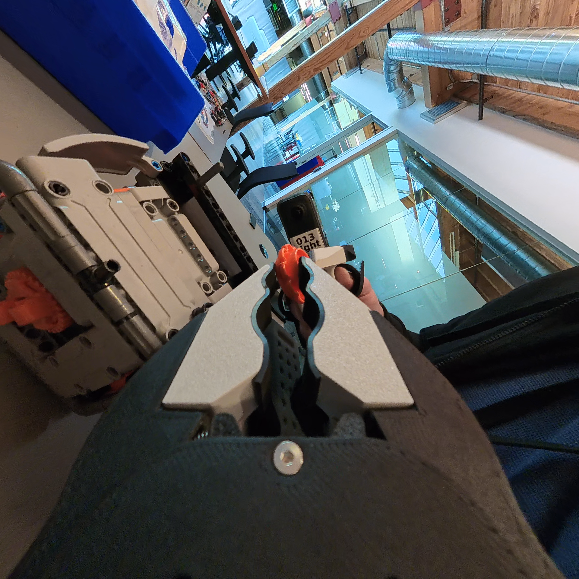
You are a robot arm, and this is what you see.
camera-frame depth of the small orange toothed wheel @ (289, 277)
5.5 inches
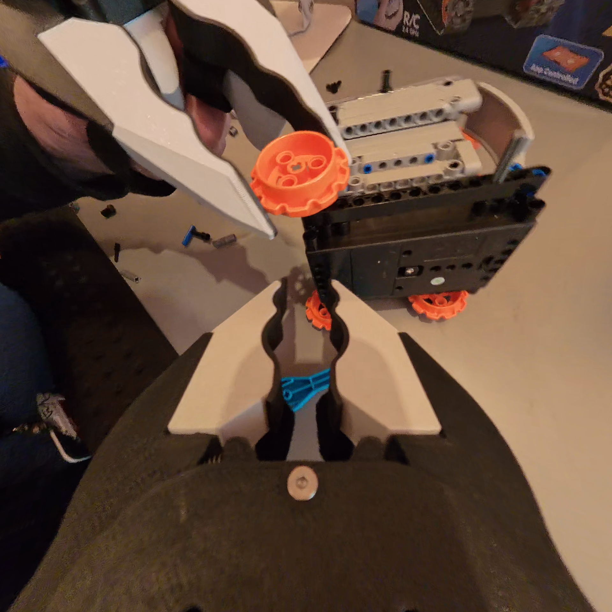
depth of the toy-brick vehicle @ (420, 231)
4.9 inches
